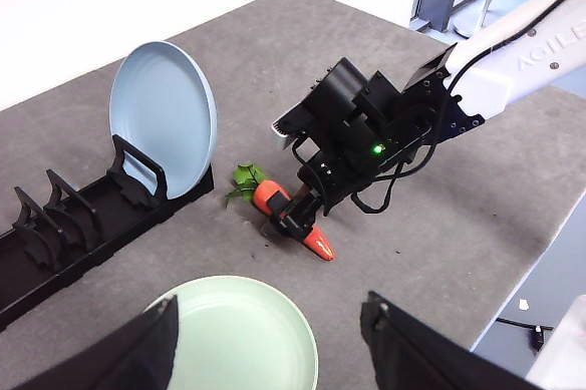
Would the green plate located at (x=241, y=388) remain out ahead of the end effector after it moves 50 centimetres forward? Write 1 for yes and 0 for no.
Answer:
0
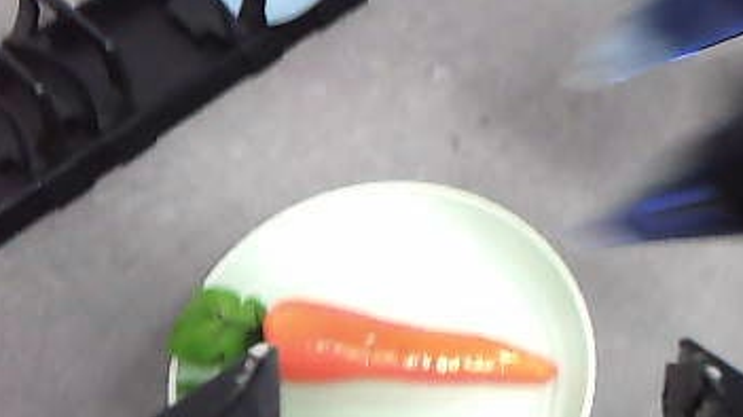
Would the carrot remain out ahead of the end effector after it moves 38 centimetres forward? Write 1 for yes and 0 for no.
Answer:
0
